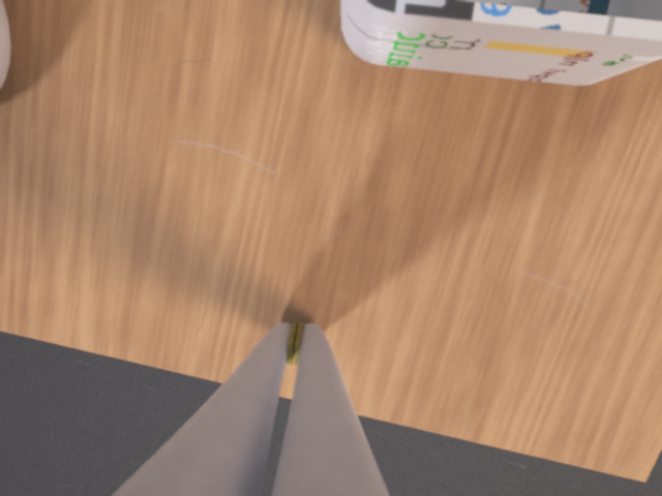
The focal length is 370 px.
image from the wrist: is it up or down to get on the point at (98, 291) up
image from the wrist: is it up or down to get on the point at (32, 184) up
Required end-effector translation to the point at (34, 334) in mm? left by 113 mm, then down by 4 mm, then forward by 7 mm
